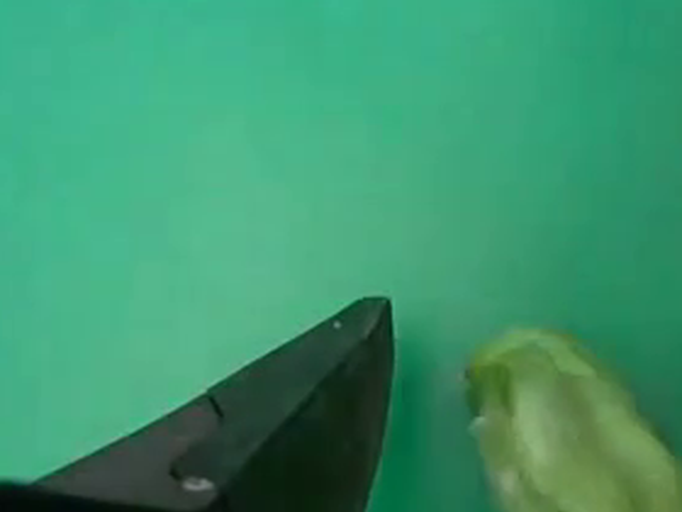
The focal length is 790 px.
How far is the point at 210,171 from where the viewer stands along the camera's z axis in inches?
5.33

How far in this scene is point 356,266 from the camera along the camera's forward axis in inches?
4.96

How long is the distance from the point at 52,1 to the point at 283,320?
7.5 cm

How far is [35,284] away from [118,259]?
0.013m

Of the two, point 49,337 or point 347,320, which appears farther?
point 49,337

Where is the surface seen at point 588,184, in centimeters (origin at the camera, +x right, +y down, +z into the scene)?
(4.0, -1.1, 12.2)

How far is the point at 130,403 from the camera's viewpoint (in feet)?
0.418

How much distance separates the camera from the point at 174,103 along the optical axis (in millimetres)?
140

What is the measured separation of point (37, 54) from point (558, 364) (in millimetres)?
105

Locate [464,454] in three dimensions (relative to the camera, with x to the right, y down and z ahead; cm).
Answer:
(1.8, 2.9, 11.6)

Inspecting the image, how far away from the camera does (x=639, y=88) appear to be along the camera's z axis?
12.5cm

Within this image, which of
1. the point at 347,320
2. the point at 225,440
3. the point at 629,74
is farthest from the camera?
the point at 629,74

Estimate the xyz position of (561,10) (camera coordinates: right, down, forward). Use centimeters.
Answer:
(3.8, -4.3, 13.2)

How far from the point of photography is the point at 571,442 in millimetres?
99

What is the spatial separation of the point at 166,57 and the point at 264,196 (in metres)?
0.032

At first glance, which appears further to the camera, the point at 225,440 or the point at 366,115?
the point at 366,115

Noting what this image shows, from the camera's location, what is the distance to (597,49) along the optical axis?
0.128 meters

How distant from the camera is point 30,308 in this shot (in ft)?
0.441

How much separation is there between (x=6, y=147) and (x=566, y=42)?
97 millimetres

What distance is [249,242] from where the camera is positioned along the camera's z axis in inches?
5.14

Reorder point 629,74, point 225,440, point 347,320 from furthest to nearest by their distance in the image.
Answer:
point 629,74, point 347,320, point 225,440

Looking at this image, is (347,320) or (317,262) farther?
(317,262)
